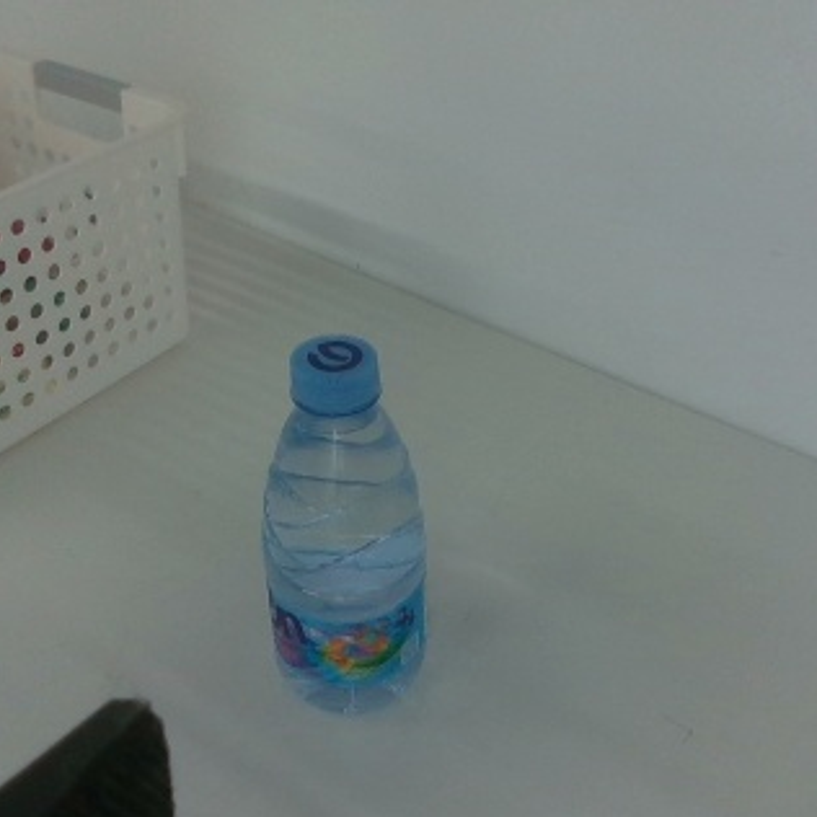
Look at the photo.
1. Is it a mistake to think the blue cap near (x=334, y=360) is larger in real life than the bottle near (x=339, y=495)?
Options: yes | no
yes
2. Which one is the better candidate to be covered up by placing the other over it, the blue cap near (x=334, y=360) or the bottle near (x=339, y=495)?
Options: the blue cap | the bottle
the blue cap
